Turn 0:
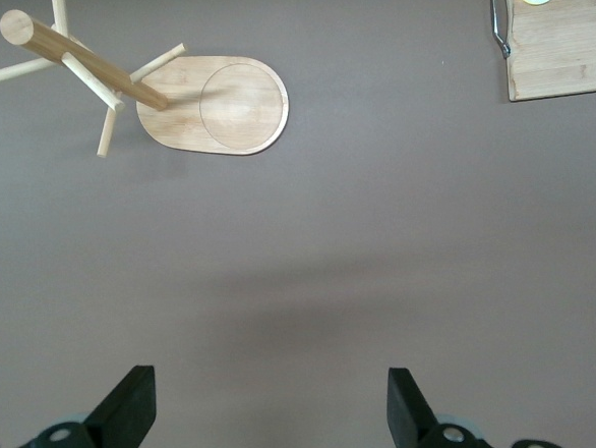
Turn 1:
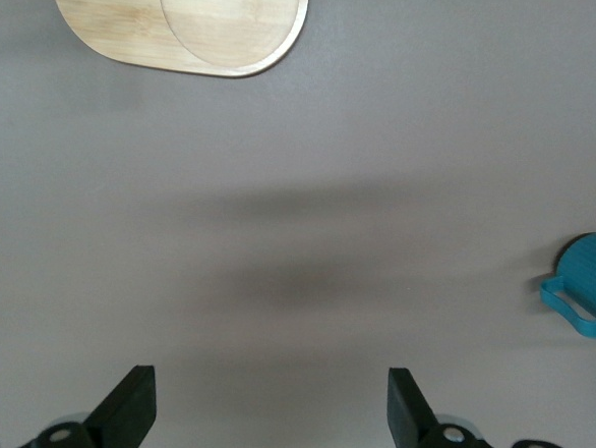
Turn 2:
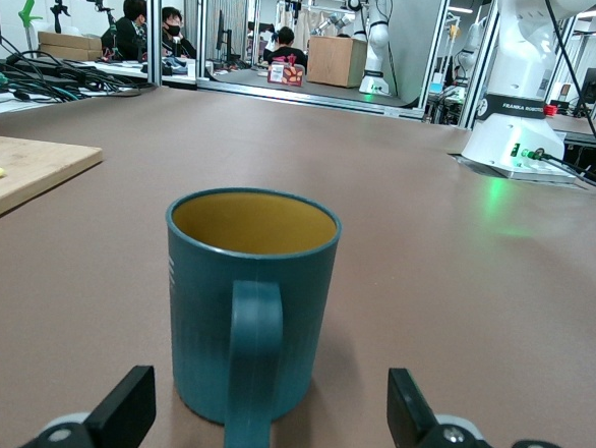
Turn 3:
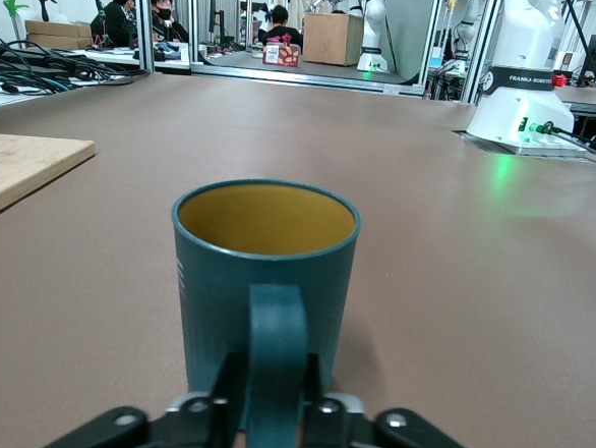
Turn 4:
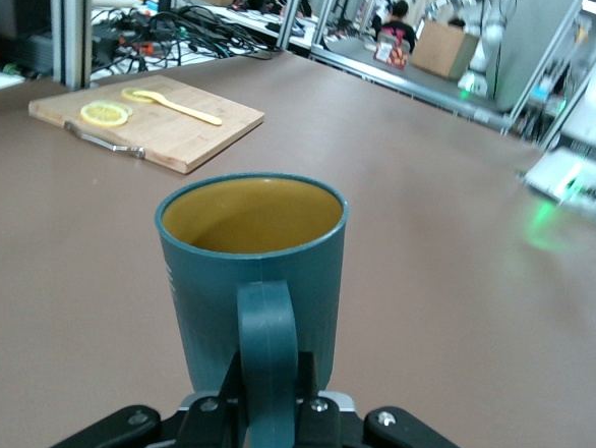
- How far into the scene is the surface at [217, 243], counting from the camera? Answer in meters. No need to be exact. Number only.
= 0.19
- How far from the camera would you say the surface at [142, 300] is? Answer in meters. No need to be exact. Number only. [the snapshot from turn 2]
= 0.27
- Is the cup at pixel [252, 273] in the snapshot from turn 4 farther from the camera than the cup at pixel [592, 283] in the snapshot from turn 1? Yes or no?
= No
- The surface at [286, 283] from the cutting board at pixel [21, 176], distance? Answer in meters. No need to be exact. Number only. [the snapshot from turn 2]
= 0.39
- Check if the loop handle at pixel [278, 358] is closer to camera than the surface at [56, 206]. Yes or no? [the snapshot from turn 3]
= Yes
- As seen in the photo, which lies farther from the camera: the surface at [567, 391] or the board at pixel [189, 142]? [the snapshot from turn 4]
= board at pixel [189, 142]
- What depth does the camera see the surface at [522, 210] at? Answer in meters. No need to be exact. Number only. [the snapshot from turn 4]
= 0.82
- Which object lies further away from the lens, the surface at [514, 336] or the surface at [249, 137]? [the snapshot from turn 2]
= surface at [249, 137]
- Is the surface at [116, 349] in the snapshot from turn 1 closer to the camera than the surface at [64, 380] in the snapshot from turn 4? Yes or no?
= No
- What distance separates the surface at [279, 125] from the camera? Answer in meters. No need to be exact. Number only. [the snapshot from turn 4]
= 0.81
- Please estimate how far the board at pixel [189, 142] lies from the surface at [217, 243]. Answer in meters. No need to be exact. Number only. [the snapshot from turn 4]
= 0.42
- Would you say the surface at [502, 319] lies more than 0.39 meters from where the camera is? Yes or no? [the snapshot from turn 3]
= No
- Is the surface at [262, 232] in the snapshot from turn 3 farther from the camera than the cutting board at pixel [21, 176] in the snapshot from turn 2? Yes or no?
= No
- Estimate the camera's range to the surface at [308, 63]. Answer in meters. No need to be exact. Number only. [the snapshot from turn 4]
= 1.57
